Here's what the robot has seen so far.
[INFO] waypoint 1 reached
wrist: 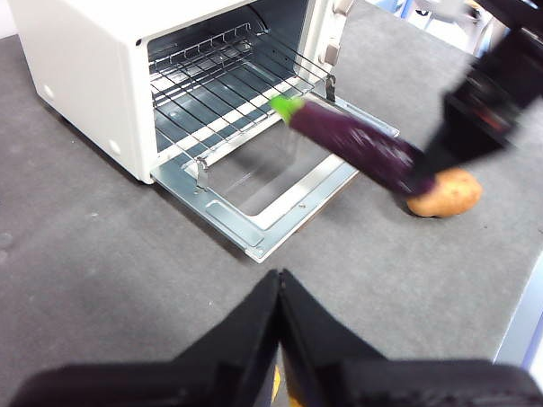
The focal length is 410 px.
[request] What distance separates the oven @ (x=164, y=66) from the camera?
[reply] 22.8 in
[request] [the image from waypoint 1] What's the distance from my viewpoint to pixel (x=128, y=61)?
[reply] 13.2 in
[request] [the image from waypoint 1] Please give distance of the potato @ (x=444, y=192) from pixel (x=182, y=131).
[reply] 12.9 in
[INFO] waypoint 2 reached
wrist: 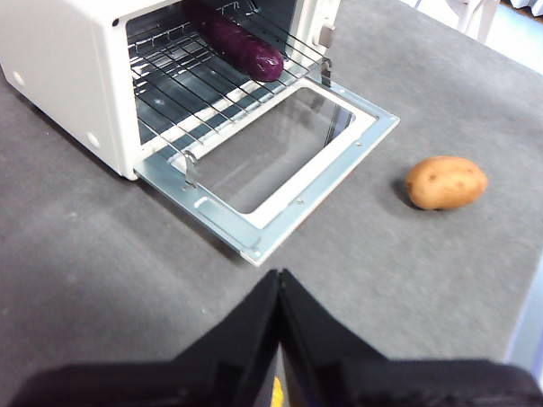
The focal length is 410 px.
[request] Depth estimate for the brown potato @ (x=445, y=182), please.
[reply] 18.0 in
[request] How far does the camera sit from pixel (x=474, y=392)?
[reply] 2.0 in
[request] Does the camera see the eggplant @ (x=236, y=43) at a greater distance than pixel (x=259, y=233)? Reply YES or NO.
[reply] YES
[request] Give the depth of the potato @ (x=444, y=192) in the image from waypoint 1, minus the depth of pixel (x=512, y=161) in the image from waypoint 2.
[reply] -3.7 in
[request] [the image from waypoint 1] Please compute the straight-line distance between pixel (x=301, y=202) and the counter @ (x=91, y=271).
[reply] 8.8 in
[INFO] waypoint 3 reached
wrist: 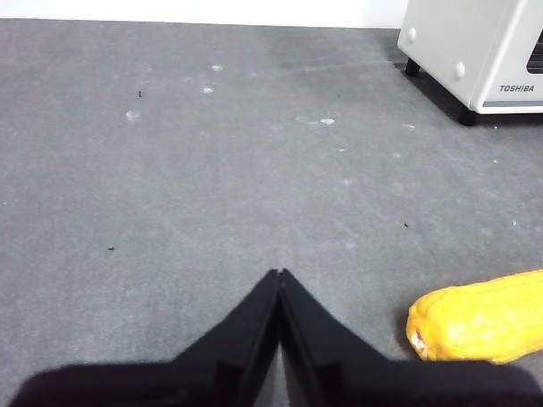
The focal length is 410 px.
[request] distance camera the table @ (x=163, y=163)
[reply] 14.2 in
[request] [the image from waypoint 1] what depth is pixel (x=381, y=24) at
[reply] 33.2 in
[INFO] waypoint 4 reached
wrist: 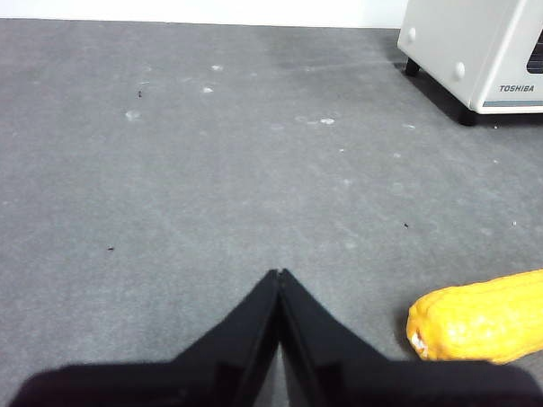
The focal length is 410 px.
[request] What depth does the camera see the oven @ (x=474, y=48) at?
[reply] 16.5 in
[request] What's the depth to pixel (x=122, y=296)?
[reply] 9.8 in
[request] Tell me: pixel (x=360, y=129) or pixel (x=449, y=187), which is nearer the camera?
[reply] Pixel (x=449, y=187)
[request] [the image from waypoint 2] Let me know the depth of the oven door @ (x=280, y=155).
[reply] 20.2 in
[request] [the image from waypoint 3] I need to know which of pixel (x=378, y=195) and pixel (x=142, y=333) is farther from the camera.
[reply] Pixel (x=378, y=195)
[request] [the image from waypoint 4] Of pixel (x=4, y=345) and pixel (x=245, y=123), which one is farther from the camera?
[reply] Pixel (x=245, y=123)
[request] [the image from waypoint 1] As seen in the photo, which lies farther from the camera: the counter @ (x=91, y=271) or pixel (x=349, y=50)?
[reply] Pixel (x=349, y=50)
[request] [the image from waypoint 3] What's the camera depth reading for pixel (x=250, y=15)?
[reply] 27.7 in
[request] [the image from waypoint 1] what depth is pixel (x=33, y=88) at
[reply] 22.3 in
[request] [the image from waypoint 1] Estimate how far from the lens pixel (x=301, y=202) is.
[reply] 17.5 in
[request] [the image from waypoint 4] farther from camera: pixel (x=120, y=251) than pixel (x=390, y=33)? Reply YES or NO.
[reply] NO
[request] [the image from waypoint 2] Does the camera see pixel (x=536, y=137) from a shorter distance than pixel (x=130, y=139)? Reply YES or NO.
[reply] NO
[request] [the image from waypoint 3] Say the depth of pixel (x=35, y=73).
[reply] 18.9 in
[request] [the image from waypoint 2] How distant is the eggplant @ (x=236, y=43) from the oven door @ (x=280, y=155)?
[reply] 5.8 in
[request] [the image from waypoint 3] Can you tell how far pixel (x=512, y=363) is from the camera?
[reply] 9.2 in
